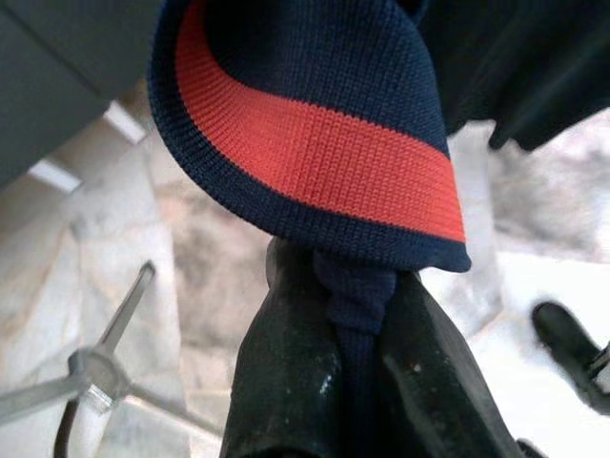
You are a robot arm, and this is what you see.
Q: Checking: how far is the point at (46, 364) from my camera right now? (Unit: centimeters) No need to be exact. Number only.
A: 79
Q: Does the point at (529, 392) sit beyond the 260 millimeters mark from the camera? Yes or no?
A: Yes.
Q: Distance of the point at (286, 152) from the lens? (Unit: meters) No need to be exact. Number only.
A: 0.06
